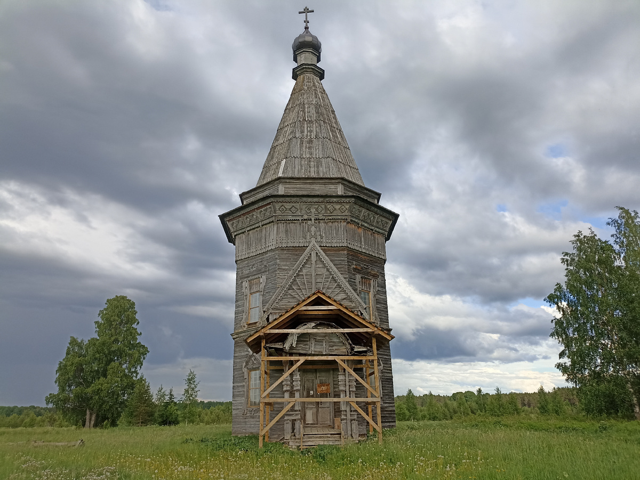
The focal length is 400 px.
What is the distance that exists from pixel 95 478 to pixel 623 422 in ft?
78.3

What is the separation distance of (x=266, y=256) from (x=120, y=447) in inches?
391

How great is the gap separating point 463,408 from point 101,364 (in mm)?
39551

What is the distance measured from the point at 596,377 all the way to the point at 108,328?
120 ft

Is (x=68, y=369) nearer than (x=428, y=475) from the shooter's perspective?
No

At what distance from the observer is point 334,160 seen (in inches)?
901

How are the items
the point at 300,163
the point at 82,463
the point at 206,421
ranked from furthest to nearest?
the point at 206,421, the point at 300,163, the point at 82,463

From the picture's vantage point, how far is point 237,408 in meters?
19.0

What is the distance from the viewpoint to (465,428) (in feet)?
80.4

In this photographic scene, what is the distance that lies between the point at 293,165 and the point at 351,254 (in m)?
6.27

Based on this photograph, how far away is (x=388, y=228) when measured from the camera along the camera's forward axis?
22703mm

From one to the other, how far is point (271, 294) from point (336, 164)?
8.43 metres

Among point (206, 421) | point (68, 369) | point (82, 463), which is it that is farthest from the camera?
point (206, 421)

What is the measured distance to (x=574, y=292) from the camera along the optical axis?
84.4 feet

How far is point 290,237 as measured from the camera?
19922mm

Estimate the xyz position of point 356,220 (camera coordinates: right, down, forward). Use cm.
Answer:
(190, -103, 2070)

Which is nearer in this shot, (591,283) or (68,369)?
(591,283)

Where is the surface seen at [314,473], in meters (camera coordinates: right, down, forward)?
(-0.13, 5.36, 9.12)

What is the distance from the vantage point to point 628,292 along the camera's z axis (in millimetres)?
23219

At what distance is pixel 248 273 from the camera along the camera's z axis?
68.5 feet

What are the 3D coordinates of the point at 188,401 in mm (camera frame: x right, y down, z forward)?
(-14977, 18410, 45344)

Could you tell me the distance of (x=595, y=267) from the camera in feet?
83.9

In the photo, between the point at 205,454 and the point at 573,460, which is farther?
the point at 205,454
